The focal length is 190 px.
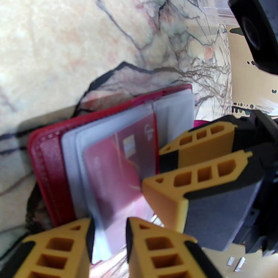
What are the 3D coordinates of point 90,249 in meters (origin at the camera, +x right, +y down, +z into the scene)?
(-0.022, 0.056, 0.078)

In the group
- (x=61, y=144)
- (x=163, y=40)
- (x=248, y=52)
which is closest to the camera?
(x=61, y=144)

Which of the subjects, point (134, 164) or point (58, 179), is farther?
point (134, 164)

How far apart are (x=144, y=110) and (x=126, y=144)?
22mm

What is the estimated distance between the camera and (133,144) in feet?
0.322

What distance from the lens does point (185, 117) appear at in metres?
0.156

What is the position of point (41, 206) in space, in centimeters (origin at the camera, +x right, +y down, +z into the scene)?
(-4.2, 3.1, 6.9)

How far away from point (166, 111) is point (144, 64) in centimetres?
3.6

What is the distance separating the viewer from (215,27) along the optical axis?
285 millimetres

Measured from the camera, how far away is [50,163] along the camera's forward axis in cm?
6.3

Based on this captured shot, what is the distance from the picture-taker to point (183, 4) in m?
0.154

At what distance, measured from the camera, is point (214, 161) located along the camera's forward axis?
87mm

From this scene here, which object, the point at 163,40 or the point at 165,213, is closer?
the point at 165,213

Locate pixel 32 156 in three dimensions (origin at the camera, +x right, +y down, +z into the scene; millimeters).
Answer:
(-37, 7, 57)

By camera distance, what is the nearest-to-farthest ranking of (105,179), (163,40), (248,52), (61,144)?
1. (61,144)
2. (105,179)
3. (163,40)
4. (248,52)

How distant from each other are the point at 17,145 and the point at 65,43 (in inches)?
1.83

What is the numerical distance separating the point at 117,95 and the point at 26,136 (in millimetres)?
53

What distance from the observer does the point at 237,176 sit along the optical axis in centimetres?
7.0

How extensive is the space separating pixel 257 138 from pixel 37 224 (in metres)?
0.135

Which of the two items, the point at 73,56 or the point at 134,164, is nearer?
the point at 73,56

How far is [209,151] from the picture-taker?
0.115 m

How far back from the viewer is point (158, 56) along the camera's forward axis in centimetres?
12.4

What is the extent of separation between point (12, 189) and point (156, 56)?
0.120 m
